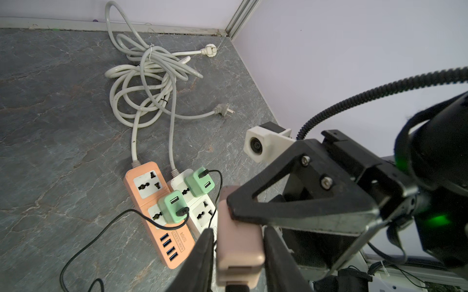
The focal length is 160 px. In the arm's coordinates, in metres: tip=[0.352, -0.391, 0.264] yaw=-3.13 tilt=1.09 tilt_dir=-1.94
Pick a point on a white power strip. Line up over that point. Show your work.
White power strip: at (200, 205)
Going straight down, the gripper lands at: (153, 238)
Gap right in the picture ≈ 0.070 m
Gap up in the picture ≈ 0.051 m
Picture right, in the arm's axes = (cos(yaw), sin(yaw)) = (cos(-3.13), sin(-3.13)) = (-1.000, -0.012)
Picture up, in the arm's axes = (-sin(yaw), cos(yaw)) = (0.012, -1.000)
Move = gap right × picture right + gap up × picture up = 0.070 × (-1.000, -0.012) + 0.051 × (0.012, -1.000) = (-0.069, -0.052) m
Target = tip + move = (0.352, -0.391) + (-0.069, -0.052) = (0.283, -0.443) m
Length of the move = √((-0.069)² + (-0.052)²) = 0.086 m
Lined up before moving (within 0.02 m)? 0.086 ≥ 0.02, so no
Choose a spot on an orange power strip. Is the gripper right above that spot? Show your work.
Orange power strip: at (143, 179)
Going straight down, the gripper lands at: (153, 238)
Gap right in the picture ≈ -0.033 m
Gap up in the picture ≈ 0.078 m
Picture right, in the arm's axes = (cos(yaw), sin(yaw)) = (cos(-3.13), sin(-3.13)) = (-1.000, -0.012)
Picture up, in the arm's axes = (-sin(yaw), cos(yaw)) = (0.012, -1.000)
Move = gap right × picture right + gap up × picture up = -0.033 × (-1.000, -0.012) + 0.078 × (0.012, -1.000) = (0.034, -0.078) m
Target = tip + move = (0.352, -0.391) + (0.034, -0.078) = (0.386, -0.469) m
Length of the move = √(0.034² + (-0.078)²) = 0.085 m
Lined up (within 0.02 m)? 0.085 ≥ 0.02, so no
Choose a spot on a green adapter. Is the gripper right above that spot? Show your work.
Green adapter: at (199, 180)
Going straight down, the gripper lands at: (153, 238)
Gap right in the picture ≈ 0.042 m
Gap up in the picture ≈ 0.079 m
Picture right, in the arm's axes = (cos(yaw), sin(yaw)) = (cos(-3.13), sin(-3.13)) = (-1.000, -0.012)
Picture up, in the arm's axes = (-sin(yaw), cos(yaw)) = (0.012, -1.000)
Move = gap right × picture right + gap up × picture up = 0.042 × (-1.000, -0.012) + 0.079 × (0.012, -1.000) = (-0.041, -0.080) m
Target = tip + move = (0.352, -0.391) + (-0.041, -0.080) = (0.311, -0.471) m
Length of the move = √((-0.041)² + (-0.080)²) = 0.090 m
Lined up (within 0.02 m)? 0.090 ≥ 0.02, so no
